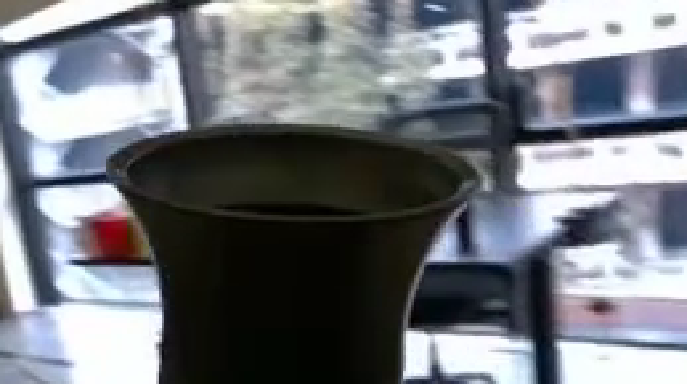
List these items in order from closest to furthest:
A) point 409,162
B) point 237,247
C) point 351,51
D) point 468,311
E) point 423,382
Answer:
point 237,247, point 409,162, point 468,311, point 423,382, point 351,51

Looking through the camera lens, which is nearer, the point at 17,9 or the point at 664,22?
the point at 664,22

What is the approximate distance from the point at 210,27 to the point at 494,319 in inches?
89.22

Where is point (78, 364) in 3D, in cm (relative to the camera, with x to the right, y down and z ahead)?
(-132.7, 85.8, 410.8)

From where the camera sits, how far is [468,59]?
375.3 cm

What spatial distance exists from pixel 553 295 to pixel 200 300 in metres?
2.379

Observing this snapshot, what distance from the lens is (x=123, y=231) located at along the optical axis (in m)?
2.691

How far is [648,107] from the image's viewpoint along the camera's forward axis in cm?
343.9

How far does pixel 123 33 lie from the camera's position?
4.626 m

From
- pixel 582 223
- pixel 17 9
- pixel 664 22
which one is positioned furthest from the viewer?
pixel 17 9

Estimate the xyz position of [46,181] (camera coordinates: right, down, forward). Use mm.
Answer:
(-1813, -77, 5083)

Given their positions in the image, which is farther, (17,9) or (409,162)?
(17,9)

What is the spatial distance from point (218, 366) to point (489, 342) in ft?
11.740

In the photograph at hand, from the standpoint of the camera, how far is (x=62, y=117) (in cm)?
494.6

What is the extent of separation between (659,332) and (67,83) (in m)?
3.319

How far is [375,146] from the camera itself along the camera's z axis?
101 mm

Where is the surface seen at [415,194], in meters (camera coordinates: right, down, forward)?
(0.007, 0.001, 0.096)

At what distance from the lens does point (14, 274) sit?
512.1 centimetres

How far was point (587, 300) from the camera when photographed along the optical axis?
355.2 centimetres

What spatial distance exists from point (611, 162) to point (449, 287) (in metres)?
1.084

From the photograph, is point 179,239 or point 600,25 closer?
point 179,239

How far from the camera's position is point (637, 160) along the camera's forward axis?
347.0 centimetres
